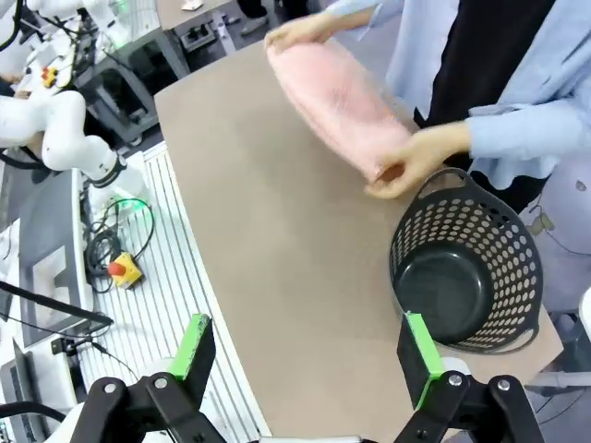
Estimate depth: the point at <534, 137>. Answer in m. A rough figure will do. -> Around 0.42 metres
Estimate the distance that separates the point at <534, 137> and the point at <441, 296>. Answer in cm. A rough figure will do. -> Around 34 centimetres
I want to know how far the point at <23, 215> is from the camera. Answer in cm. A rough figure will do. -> Around 103 centimetres
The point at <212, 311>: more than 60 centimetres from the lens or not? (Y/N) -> Y
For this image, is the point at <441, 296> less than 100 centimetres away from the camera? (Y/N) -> Y
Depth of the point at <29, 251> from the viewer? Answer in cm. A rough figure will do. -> Around 95 centimetres
